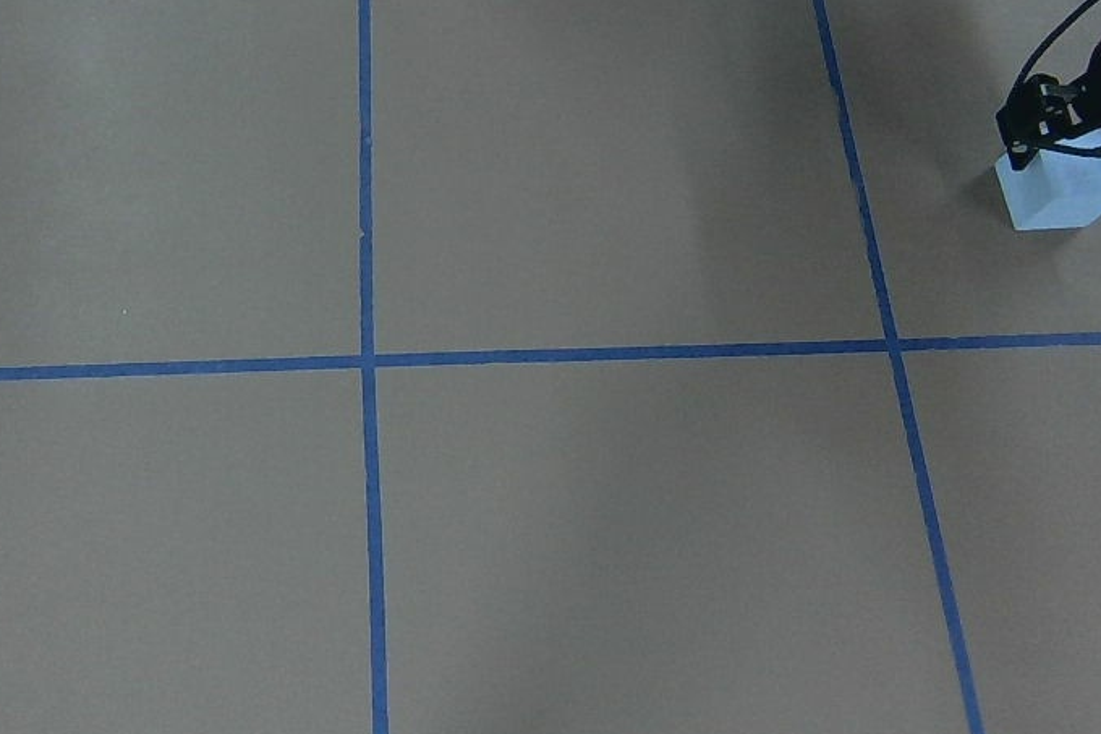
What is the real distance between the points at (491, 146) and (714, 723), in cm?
45.4
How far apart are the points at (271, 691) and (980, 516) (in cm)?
51.7
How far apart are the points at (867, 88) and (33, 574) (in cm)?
76.0
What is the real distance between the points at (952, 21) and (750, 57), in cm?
18.8
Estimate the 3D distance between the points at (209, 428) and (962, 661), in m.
0.547
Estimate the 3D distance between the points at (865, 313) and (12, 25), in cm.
73.4
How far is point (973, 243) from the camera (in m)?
0.896
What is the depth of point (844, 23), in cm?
98.1
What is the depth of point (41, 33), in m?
0.936
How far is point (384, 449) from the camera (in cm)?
80.8
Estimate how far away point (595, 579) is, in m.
0.779
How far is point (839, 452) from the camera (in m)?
0.822
